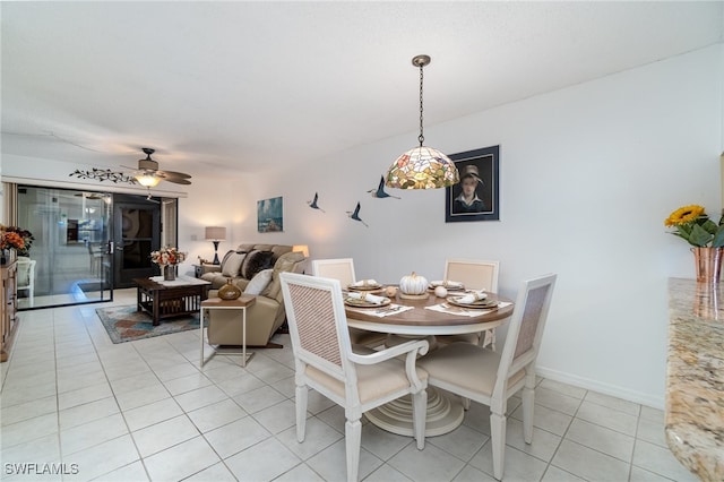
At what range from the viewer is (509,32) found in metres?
1.88

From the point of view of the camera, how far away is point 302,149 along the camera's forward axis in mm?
4465

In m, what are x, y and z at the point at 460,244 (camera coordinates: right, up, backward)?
(1.01, -0.04, -3.20)

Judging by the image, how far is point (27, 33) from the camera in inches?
75.7

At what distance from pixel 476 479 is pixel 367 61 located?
256 centimetres

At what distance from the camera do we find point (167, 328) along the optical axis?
386 centimetres

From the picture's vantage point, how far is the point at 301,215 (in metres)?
5.26

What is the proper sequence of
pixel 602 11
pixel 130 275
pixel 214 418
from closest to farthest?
1. pixel 602 11
2. pixel 214 418
3. pixel 130 275

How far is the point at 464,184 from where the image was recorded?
3.14 m

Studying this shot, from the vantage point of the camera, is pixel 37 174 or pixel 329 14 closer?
pixel 329 14

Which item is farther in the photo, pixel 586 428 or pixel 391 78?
pixel 391 78

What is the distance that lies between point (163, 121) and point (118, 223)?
3781mm

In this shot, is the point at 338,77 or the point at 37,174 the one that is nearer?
the point at 338,77

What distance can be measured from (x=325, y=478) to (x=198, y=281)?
370cm

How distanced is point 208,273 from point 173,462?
177 inches

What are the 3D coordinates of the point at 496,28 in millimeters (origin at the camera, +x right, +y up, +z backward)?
(790, 1251, -1852)

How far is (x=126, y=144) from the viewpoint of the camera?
4.12 m

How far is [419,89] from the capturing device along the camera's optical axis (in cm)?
263

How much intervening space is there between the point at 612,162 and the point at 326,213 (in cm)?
341

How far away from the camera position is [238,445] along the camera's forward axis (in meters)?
1.77

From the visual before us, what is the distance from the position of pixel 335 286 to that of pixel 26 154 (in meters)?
6.05

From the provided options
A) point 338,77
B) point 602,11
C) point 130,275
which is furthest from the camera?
point 130,275

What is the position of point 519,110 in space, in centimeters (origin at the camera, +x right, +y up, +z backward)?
(141, 116, -280)
